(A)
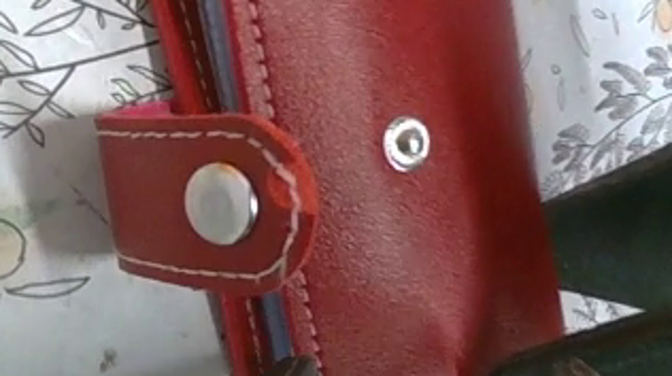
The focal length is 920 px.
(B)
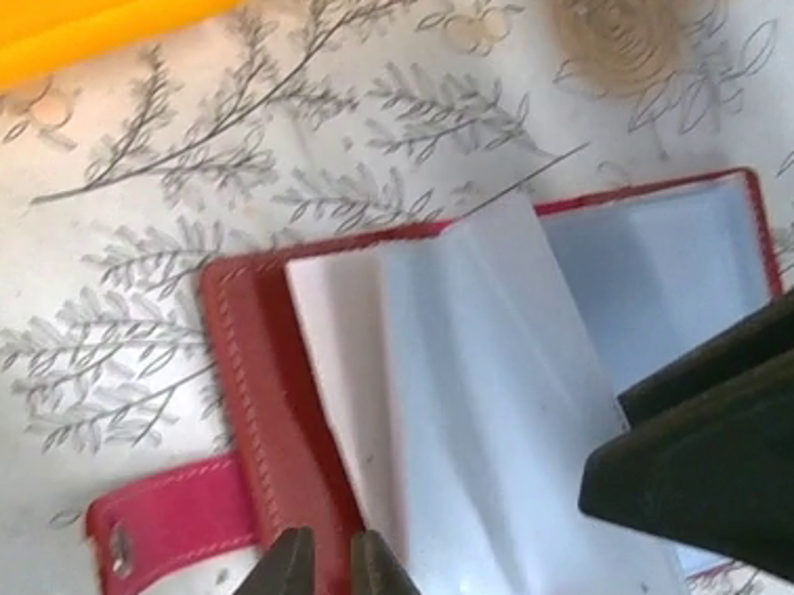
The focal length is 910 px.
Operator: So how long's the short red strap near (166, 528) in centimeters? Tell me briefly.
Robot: I'd put the short red strap near (166, 528) at 3.6 cm.
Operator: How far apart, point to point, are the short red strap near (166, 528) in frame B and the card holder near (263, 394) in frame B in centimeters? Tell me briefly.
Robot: About 3.6 cm, straight-line.
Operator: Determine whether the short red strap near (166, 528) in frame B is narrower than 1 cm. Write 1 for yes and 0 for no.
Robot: 0
